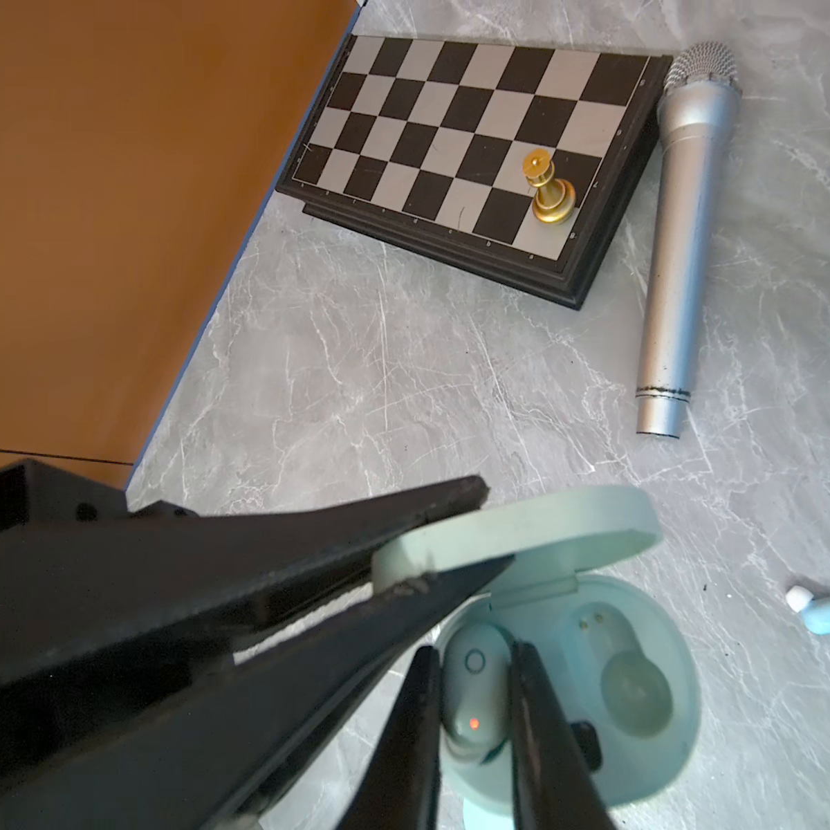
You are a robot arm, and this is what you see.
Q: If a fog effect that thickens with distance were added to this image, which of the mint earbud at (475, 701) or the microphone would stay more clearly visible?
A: the mint earbud
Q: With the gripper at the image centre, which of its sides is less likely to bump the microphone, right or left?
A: left
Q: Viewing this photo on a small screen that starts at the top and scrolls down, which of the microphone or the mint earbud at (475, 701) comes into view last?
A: the mint earbud
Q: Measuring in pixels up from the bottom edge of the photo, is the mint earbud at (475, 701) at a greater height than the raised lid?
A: no
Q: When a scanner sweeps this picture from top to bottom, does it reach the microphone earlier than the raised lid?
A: yes
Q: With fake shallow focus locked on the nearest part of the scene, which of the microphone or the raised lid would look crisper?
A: the raised lid
